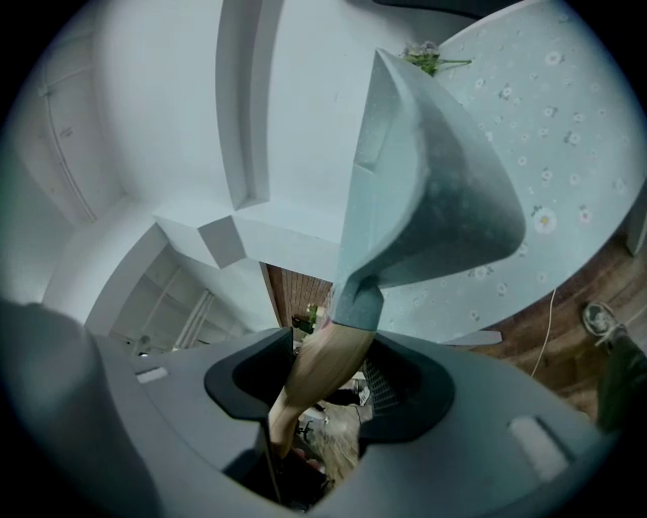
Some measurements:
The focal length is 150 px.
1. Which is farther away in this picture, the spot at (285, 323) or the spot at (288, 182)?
spot at (285, 323)
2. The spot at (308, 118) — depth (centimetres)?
49.8
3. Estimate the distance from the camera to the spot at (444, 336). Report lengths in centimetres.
14.3
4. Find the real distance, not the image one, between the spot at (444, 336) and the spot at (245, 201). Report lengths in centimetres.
101.3
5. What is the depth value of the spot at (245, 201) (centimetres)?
82.8
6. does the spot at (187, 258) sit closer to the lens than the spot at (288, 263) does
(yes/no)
No.
